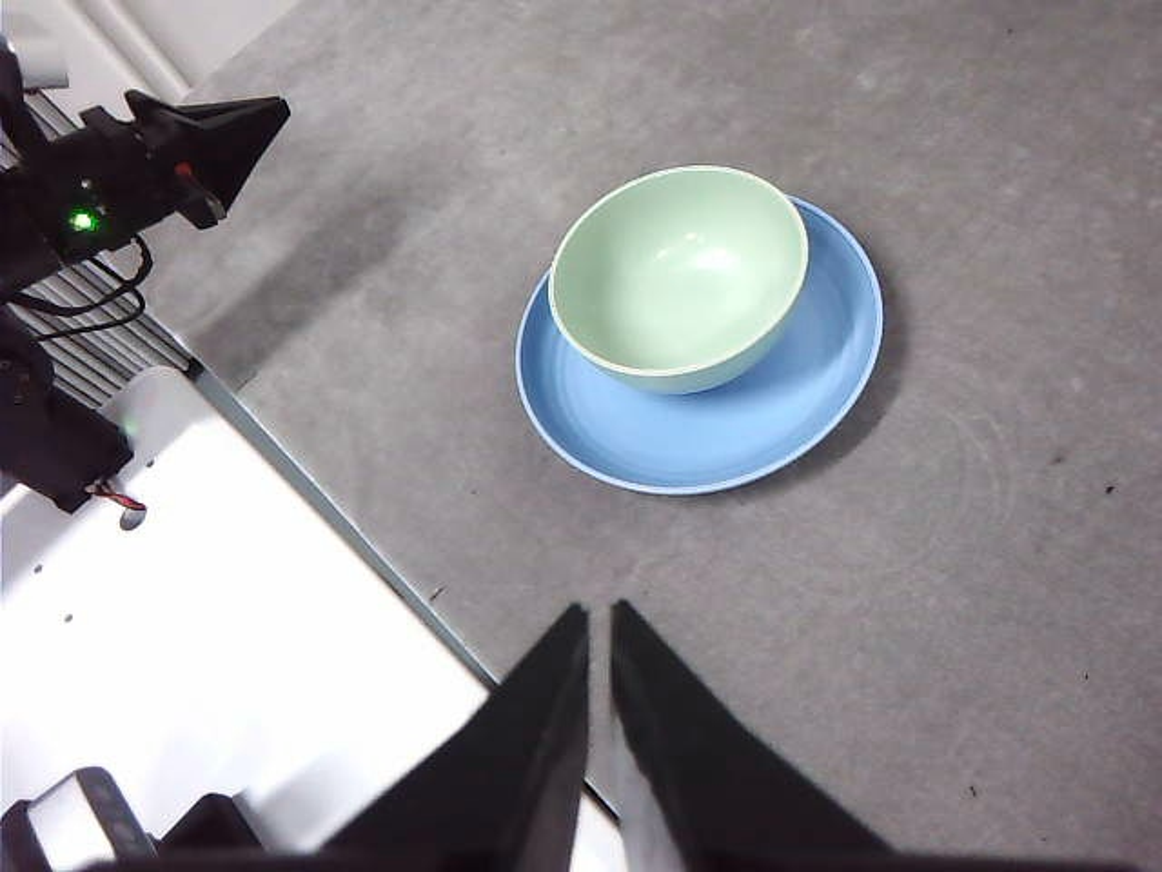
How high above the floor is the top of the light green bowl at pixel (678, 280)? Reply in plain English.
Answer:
Its top is 2.3 inches up.
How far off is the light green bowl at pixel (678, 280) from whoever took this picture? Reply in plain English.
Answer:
18.6 inches or so.
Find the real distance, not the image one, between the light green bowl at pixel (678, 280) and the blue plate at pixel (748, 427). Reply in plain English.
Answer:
Around 4.1 inches.
